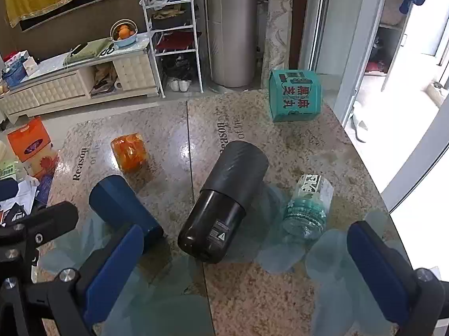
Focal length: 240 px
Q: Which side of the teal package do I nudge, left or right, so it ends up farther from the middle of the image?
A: left
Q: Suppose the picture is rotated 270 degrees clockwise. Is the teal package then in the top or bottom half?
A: top
